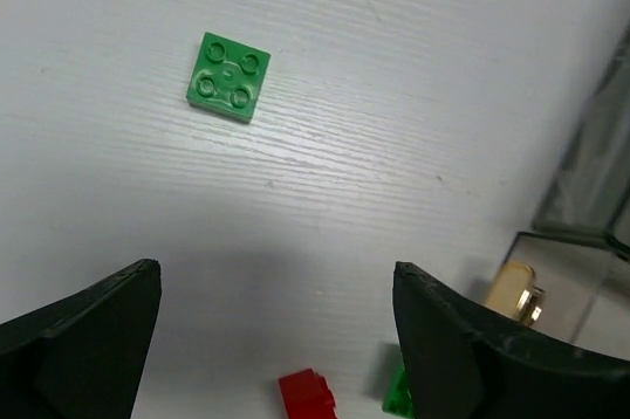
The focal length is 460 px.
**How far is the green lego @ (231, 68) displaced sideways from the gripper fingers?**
Measured left/right from the fingertips, the green lego @ (231, 68) sits 23 millimeters left.

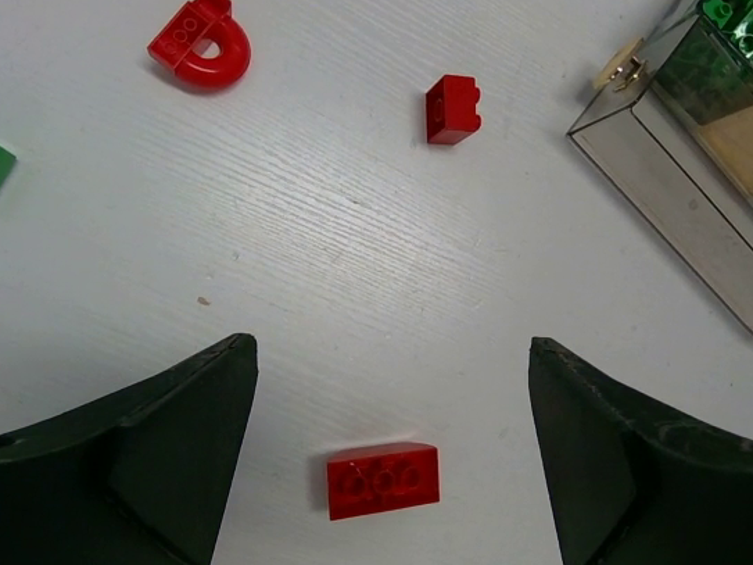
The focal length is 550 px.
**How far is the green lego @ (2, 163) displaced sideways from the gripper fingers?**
Measured left/right from the fingertips, the green lego @ (2, 163) sits 191 millimeters left.

